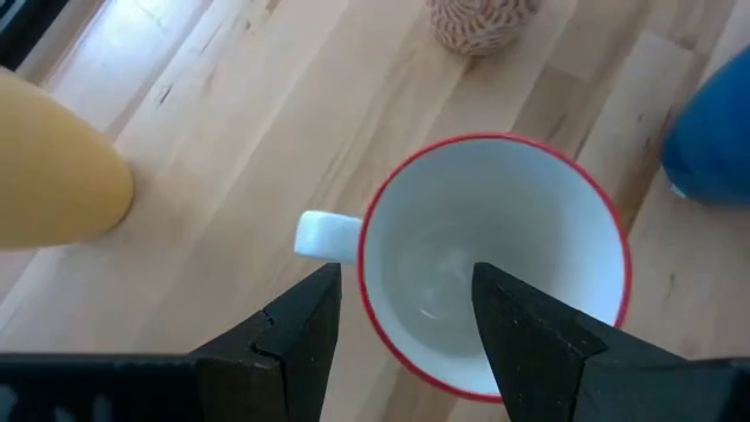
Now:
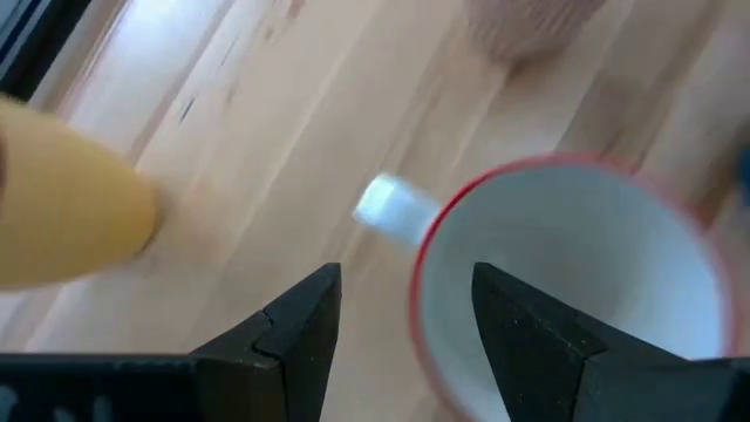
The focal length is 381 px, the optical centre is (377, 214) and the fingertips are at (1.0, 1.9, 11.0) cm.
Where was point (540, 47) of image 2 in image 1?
[493, 43]
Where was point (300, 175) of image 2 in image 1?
[271, 157]
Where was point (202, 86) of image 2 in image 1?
[181, 72]
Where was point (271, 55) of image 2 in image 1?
[250, 45]
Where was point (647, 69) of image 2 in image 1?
[586, 64]
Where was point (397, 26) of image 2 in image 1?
[366, 23]
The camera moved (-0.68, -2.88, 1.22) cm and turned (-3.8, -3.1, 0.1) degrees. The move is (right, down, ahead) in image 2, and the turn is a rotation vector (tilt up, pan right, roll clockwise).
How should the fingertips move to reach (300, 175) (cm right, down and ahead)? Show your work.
In image 1: (271, 157)
Lens distortion: small
With the camera's turn undone = (271, 157) rotated by (3.8, 3.1, -0.1) degrees = (292, 132)
Disparity in y = 132 - 175 = -43 px
Pixels from centre = 132 - 214 = -82 px
Depth = (focal length × move down - pixels from centre × move ahead) / disparity = (381 × (-2.88) - (-82) × 1.22) / (-43) = (-1097.28 - (-100.04)) / (-43) = -997.24 / (-43) = 23.2 cm
Right of the camera = (x - centre x) × depth / focal length = (300 - 377) × 23.2 / 381 = -4.7 cm
Down from the camera = (y - centre y) × depth / focal length = (175 - 214) × 23.2 / 381 = -2.4 cm
From the fingertips = (right, down, depth) - fingertips = (-4.7, -2.4, 23.2) - (1.0, 1.9, 11.0) = (-5.7, -4.3, 12.2) cm
Between the fingers? no
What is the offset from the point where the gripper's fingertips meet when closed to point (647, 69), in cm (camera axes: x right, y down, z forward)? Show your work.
In image 1: (586, 64)
Lens distortion: small
With the camera's turn undone = (586, 64) rotated by (3.8, 3.1, -0.1) degrees = (620, 28)
Disparity in y = 28 - 69 = -41 px
Pixels from centre = 28 - 214 = -186 px
Depth = (focal length × move down - pixels from centre × move ahead) / disparity = (381 × (-2.88) - (-186) × 1.22) / (-41) = (-1097.28 - (-226.92)) / (-41) = -870.36 / (-41) = 21.2 cm
Right of the camera ≈ 15.2 cm
Down from the camera ≈ -8.2 cm
From the fingertips = (right, down, depth) - fingertips = (15.2, -8.2, 21.2) - (1.0, 1.9, 11.0) = (14.2, -10.1, 10.2) cm
Between the fingers? no
